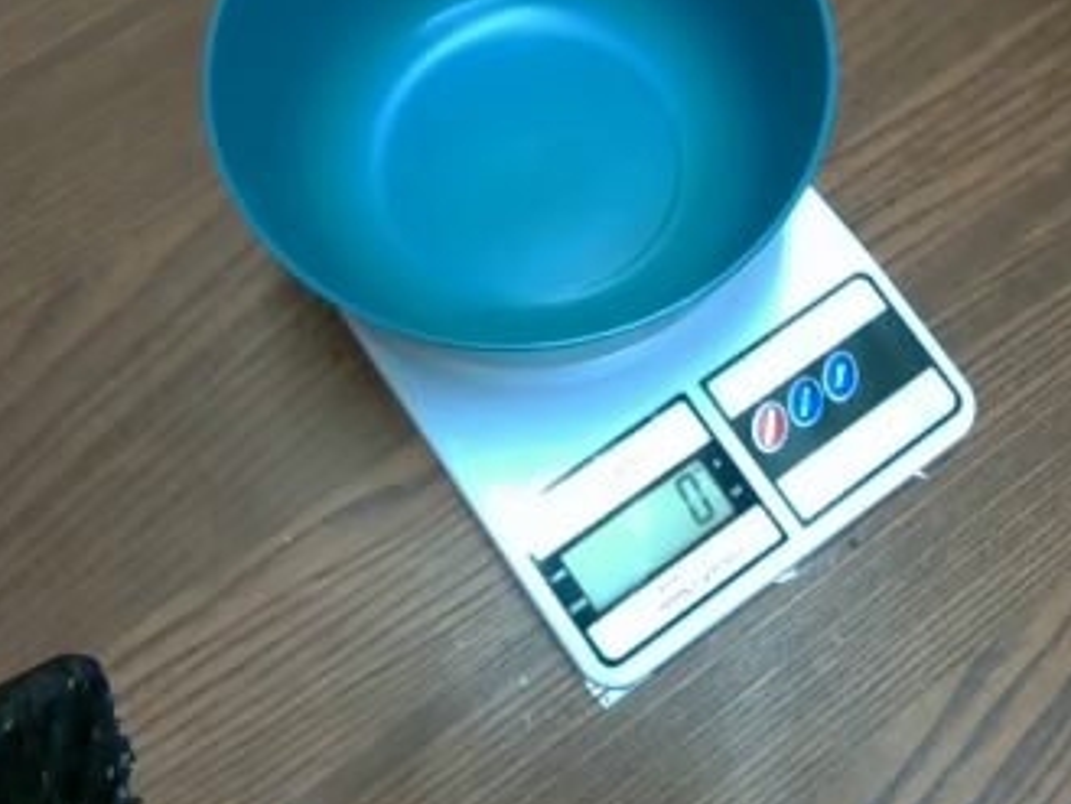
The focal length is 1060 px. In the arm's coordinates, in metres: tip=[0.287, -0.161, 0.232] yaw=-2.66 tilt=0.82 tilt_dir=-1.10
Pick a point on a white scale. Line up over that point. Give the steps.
White scale: pixel (668, 460)
Where the gripper would land: (616, 741)
Gap right in the image ≈ 0.014 m
Gap up in the image ≈ 0.082 m
Image right, in the arm's axes = (cos(yaw), sin(yaw)) = (cos(-2.66), sin(-2.66)) = (-0.886, -0.463)
Image up, in the arm's axes = (-sin(yaw), cos(yaw)) = (0.463, -0.886)
Move = gap right · image right + gap up · image up = 0.014 · (-0.886, -0.463) + 0.082 · (0.463, -0.886) = (0.026, -0.079) m
Target = tip + move = (0.287, -0.161) + (0.026, -0.079) = (0.313, -0.240) m
Distance to move = √(0.026² + (-0.079)²) = 0.083 m
Lined up already (within 0.02 m)? 0.083 ≥ 0.02, so no
